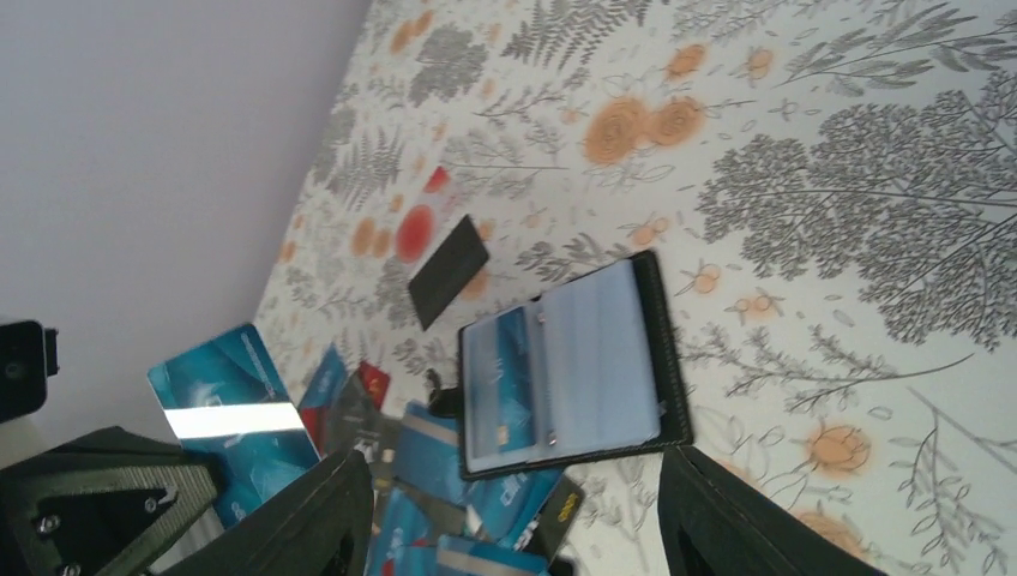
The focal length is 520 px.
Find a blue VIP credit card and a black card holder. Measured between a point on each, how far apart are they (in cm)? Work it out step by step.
Blue VIP credit card: pixel (221, 390), depth ~ 20.2 cm
Black card holder: pixel (446, 396), depth ~ 35.4 cm
Offset across the image ~ 7.8 cm
Depth offset = 35.4 - 20.2 = 15.2 cm
Distance = sqrt(offset across the image**2 + depth offset**2) = sqrt(7.8**2 + 15.2**2) = 17.1 cm
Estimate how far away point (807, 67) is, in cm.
24.7
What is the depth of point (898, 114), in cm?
21.5
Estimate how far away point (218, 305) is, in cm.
65.9
